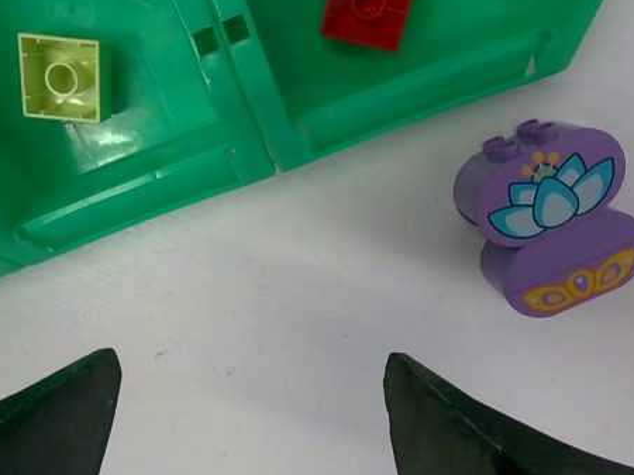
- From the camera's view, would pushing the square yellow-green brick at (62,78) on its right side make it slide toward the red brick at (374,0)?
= no
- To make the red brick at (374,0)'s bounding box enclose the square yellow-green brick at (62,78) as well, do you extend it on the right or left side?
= left
